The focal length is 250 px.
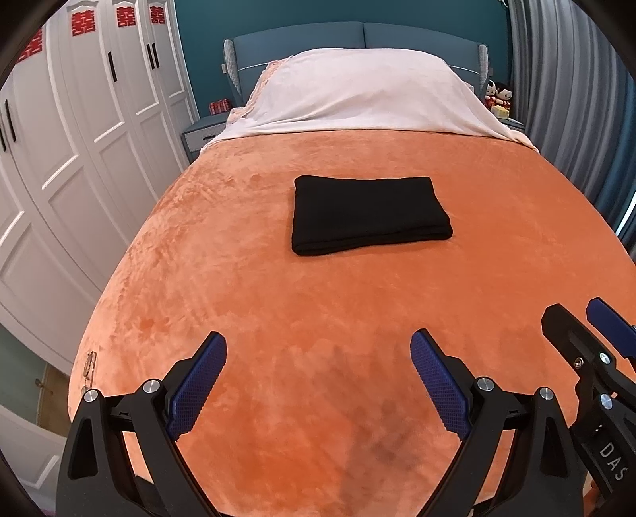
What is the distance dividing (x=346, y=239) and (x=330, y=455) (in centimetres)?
34.2

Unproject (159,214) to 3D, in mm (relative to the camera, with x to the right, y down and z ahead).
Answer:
(-476, -149, 599)

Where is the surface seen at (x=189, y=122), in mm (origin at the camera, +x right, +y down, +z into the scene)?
(-1082, -1167, 1541)

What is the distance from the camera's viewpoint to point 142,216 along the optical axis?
3.800 feet

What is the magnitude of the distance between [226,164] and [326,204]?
0.51m

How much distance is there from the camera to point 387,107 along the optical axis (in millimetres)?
860

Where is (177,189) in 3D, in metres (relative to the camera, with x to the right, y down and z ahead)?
(-0.483, -0.252, 0.694)

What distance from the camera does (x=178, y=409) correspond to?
63 millimetres

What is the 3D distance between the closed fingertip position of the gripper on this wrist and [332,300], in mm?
245

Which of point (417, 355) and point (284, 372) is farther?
point (284, 372)

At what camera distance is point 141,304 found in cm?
38.8

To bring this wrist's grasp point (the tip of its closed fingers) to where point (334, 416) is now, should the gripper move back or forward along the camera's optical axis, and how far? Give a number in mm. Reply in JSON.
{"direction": "forward", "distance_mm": 125}

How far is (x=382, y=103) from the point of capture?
0.85 meters

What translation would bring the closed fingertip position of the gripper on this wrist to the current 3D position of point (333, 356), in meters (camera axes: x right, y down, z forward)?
(0.017, 0.089, 0.181)

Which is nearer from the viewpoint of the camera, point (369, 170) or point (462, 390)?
point (462, 390)

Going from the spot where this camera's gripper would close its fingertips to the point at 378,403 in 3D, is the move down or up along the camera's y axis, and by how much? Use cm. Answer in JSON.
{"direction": "down", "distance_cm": 13.6}

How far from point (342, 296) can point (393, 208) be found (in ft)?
0.69

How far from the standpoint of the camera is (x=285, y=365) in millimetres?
308

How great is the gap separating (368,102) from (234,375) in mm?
1067

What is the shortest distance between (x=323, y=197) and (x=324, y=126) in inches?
23.73

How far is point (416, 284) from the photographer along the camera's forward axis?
1.240ft

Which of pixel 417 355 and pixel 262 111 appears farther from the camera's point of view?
pixel 262 111

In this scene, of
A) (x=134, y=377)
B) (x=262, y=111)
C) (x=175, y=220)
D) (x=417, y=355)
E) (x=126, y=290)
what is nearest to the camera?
(x=417, y=355)

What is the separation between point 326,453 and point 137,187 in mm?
1539

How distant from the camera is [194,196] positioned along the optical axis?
64.1 centimetres

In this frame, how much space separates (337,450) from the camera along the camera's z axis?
0.23 metres

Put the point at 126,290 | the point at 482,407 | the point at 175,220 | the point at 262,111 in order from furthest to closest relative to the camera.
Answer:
the point at 262,111 → the point at 175,220 → the point at 126,290 → the point at 482,407
